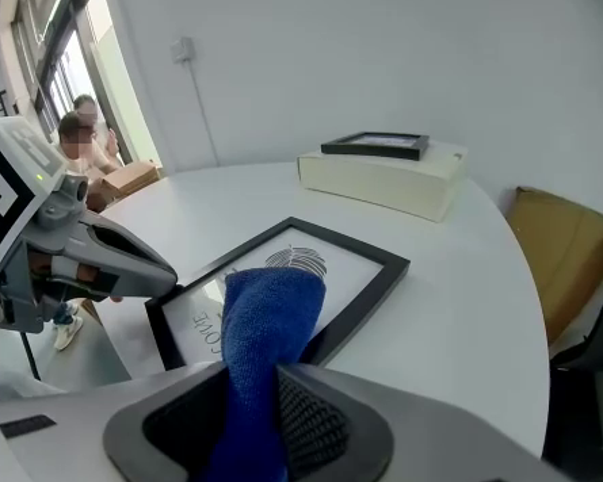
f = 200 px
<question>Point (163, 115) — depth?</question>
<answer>29.0 in.</answer>
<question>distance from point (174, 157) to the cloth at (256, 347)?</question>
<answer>42.3 in.</answer>
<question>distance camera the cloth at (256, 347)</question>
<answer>3.8 in.</answer>
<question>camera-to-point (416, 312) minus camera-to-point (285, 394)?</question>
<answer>2.7 in.</answer>
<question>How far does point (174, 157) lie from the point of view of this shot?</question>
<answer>33.6 in.</answer>
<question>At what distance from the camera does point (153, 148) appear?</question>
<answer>32.8 in.</answer>
